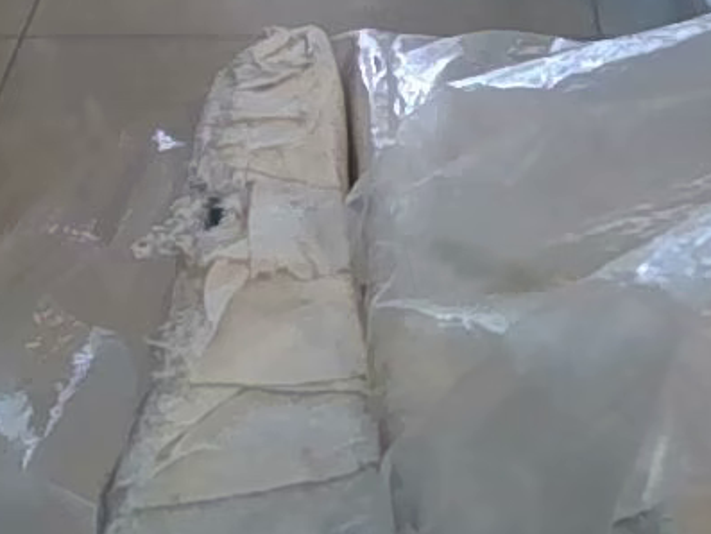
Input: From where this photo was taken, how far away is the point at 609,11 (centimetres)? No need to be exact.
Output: That's 122 cm.
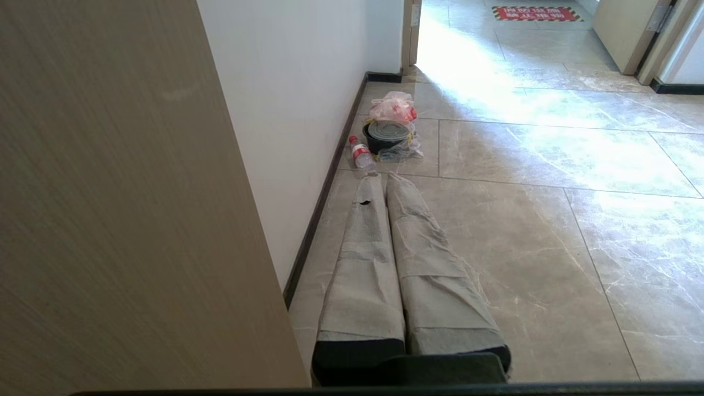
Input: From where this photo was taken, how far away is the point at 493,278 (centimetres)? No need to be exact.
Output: That's 91 cm.
